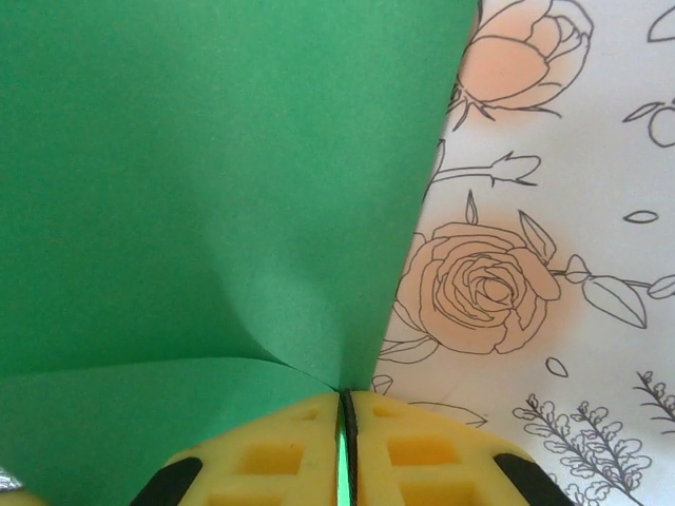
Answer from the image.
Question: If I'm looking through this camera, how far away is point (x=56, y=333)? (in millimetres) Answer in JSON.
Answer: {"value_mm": 95}

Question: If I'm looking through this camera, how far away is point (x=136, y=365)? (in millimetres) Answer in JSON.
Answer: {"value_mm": 95}

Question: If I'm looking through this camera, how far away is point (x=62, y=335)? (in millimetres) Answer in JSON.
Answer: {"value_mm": 95}

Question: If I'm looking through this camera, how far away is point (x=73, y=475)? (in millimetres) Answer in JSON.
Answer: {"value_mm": 111}

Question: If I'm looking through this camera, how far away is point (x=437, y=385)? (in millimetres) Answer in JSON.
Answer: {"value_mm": 85}

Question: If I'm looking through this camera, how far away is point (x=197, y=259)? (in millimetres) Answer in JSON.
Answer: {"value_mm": 84}

